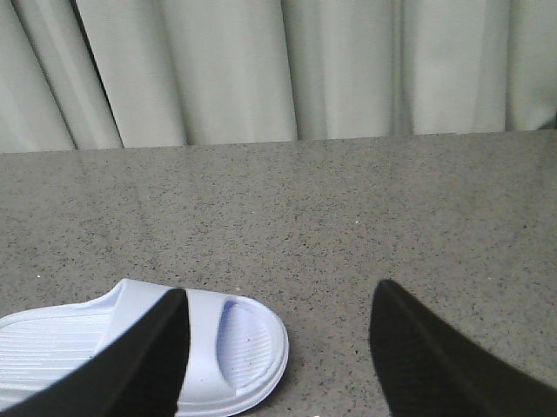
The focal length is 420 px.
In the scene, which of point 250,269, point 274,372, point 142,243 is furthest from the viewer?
point 142,243

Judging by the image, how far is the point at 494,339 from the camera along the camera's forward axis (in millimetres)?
323

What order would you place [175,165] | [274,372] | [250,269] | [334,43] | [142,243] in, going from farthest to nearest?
[175,165]
[334,43]
[142,243]
[250,269]
[274,372]

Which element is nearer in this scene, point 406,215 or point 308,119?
point 406,215

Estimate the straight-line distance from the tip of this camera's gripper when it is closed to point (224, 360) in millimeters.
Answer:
201

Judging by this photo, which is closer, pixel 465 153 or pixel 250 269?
pixel 250 269

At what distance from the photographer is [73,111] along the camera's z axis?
628 millimetres

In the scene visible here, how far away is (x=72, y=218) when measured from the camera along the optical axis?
500 millimetres

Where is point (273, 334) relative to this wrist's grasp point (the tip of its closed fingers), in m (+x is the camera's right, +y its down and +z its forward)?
(-0.007, 0.066, 0.192)

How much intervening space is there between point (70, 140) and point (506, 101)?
63.3 centimetres

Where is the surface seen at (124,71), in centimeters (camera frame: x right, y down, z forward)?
(-21.1, -17.1, 57.4)

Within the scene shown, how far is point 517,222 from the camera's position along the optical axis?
431mm

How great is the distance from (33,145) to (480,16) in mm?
648

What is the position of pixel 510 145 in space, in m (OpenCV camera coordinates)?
(0.297, -0.070, 0.559)

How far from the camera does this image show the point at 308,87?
59.6cm

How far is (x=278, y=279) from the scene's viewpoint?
391 mm

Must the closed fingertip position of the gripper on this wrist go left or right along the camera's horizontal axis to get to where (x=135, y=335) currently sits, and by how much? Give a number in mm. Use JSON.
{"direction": "left", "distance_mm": 30}

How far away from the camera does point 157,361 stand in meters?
0.09

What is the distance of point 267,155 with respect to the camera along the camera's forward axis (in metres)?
0.59

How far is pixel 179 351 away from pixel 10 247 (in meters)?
0.45

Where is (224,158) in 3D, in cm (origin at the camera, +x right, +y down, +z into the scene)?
(-8.0, -5.7, 59.3)

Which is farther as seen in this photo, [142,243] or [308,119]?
[308,119]

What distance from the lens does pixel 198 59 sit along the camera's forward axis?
1.929 feet

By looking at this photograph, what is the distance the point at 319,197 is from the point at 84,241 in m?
0.26

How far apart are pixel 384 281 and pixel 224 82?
0.53m

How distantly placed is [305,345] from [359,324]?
0.05m

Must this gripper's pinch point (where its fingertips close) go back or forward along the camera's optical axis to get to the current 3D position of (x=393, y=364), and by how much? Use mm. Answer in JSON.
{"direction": "back", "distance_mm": 19}
